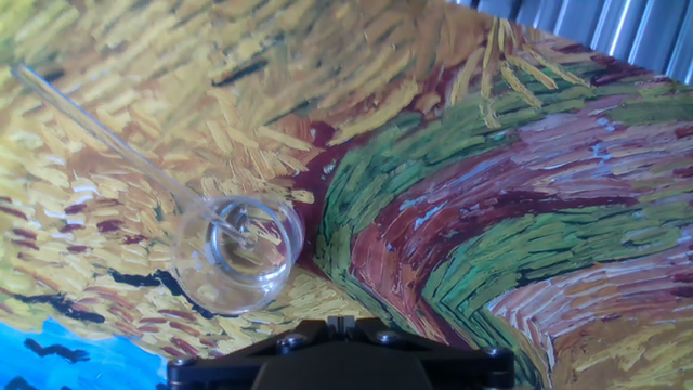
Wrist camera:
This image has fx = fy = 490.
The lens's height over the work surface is 491 millimetres.
